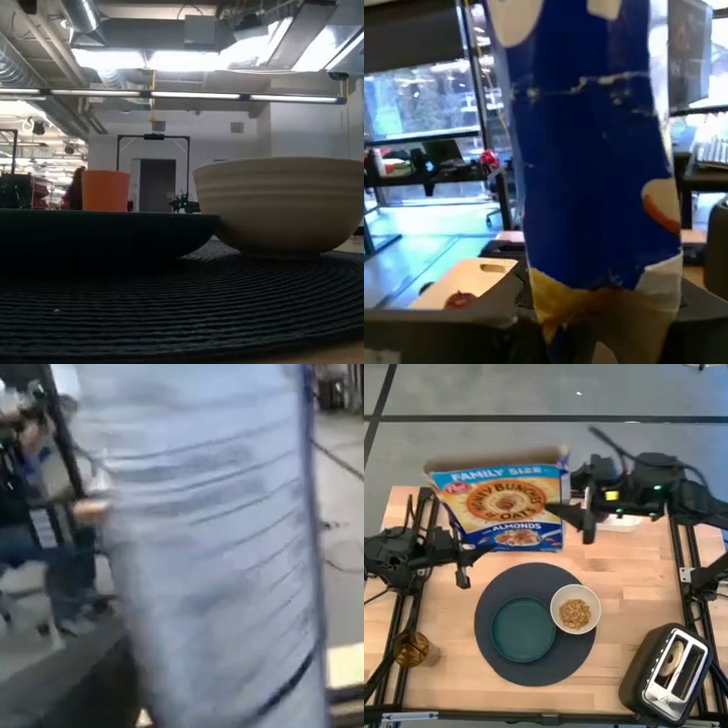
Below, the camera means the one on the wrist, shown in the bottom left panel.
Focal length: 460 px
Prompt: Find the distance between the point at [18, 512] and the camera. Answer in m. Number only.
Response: 2.20

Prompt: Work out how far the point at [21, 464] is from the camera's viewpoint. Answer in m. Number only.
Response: 2.16

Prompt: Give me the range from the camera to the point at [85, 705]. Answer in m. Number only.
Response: 0.07

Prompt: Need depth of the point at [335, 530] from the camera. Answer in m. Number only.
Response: 3.24

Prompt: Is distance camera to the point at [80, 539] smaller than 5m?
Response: yes

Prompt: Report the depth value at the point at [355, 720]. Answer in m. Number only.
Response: 0.67

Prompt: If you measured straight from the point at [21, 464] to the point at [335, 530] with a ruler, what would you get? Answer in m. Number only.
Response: 2.14

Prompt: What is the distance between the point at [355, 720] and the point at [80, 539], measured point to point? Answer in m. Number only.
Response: 1.74

